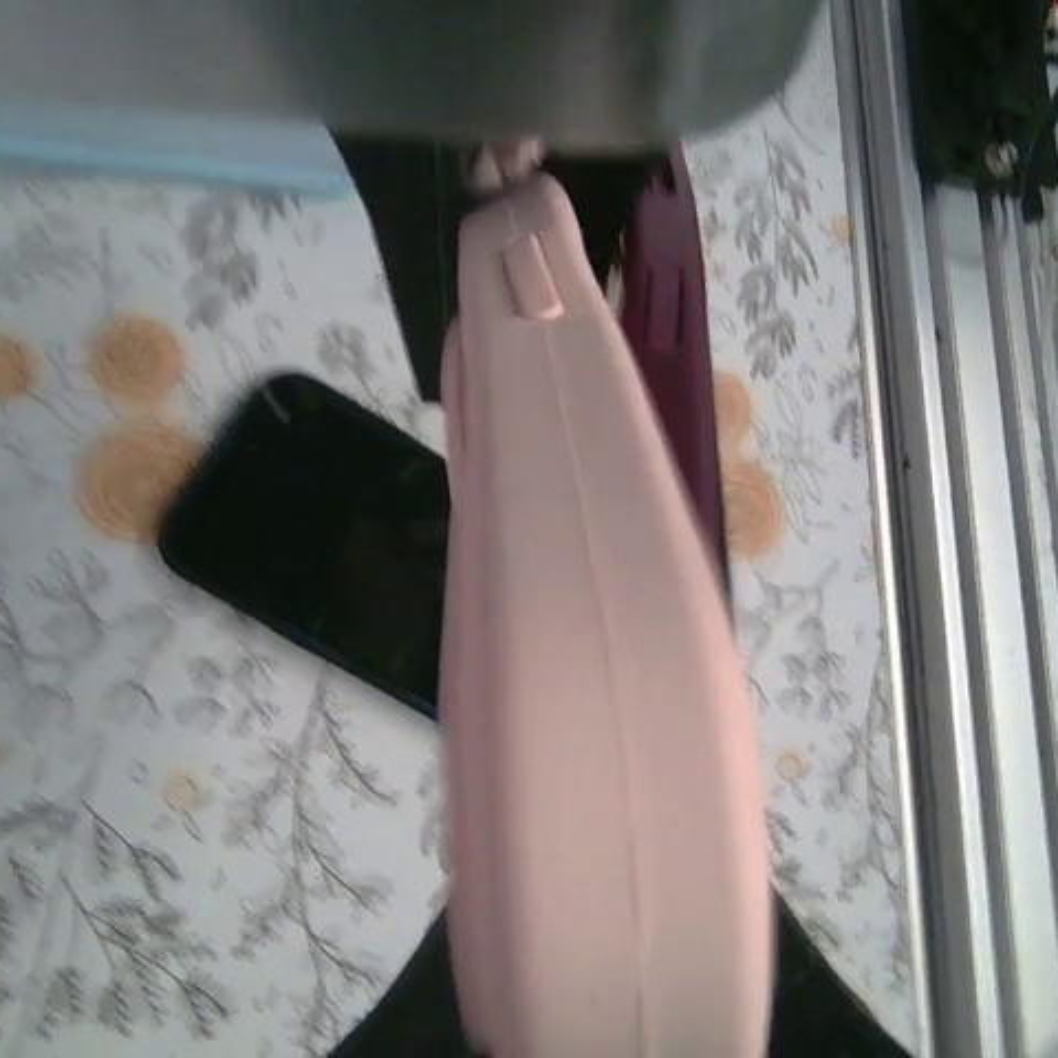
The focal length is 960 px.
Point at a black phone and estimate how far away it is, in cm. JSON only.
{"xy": [300, 534], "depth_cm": 29.9}
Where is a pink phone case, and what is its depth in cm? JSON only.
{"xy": [600, 739], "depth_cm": 6.1}
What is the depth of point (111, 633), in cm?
28.5
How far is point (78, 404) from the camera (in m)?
0.295
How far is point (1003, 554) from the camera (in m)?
0.390
